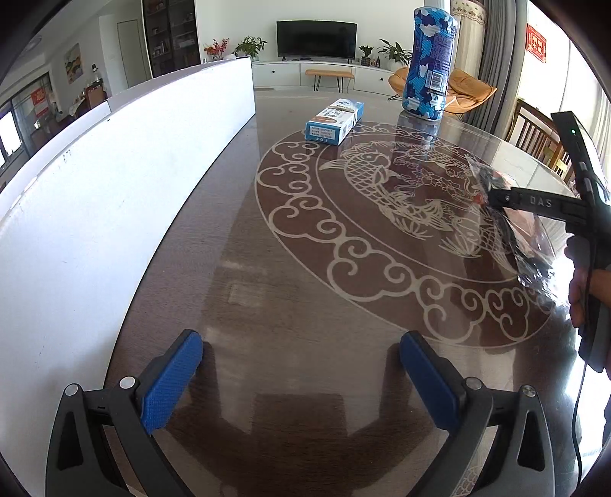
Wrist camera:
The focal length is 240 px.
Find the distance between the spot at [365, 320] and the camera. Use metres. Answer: 0.124
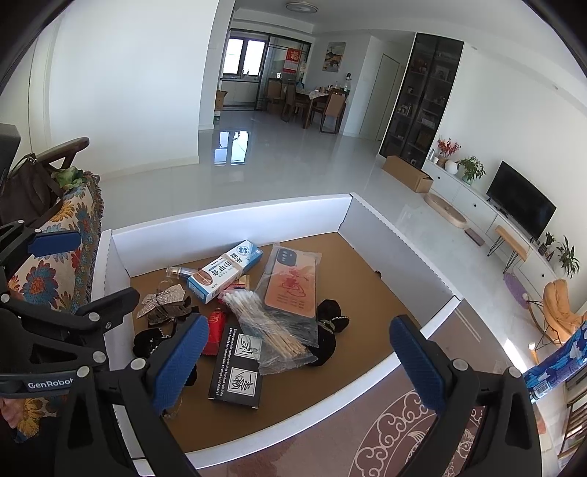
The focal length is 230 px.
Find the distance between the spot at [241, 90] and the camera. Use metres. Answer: 3.687
